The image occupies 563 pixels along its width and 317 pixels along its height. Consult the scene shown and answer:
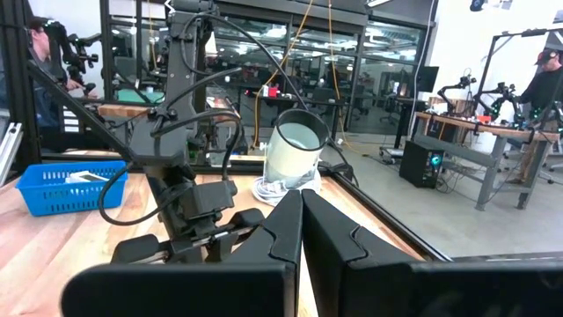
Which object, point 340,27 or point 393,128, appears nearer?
point 340,27

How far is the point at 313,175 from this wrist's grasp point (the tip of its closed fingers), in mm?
519

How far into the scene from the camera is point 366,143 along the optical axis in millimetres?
5315

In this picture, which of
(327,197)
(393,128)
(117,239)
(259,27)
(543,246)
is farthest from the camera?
(393,128)

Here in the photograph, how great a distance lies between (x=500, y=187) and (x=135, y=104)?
360.0 cm

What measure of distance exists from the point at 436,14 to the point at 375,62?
1.145 m

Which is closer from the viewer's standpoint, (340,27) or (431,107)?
(431,107)

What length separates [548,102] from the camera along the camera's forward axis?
9.557 ft

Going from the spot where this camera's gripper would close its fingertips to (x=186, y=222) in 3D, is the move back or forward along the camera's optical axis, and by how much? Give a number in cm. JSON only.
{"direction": "forward", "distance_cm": 22.7}

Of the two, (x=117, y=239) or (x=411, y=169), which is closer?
(x=117, y=239)

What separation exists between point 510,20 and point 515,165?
191.1 centimetres

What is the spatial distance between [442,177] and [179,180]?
150.38 inches

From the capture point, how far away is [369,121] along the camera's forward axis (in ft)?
17.471

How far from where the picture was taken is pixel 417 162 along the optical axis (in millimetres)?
3511

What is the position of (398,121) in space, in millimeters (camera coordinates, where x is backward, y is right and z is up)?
(-4752, 1966, 573)

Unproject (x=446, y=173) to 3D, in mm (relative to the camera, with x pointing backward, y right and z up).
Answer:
(-3520, 2051, -207)

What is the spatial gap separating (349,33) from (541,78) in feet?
9.266

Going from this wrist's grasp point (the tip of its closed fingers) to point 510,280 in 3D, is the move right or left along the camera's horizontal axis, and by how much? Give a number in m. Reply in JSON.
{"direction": "right", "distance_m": 0.018}

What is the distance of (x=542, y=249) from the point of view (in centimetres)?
233.8

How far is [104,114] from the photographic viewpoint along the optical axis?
156.3 cm

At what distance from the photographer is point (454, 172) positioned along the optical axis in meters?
3.494

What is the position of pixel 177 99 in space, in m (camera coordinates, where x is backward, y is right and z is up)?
(-0.397, -0.144, 0.080)

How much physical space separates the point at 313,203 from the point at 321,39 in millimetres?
5252

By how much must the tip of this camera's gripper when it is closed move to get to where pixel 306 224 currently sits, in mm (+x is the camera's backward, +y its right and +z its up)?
(21, -3, -2)

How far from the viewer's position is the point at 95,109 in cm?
155.2

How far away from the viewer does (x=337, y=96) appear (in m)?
5.098

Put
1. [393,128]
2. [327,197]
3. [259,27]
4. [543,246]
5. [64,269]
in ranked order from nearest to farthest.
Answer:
[64,269]
[327,197]
[543,246]
[259,27]
[393,128]
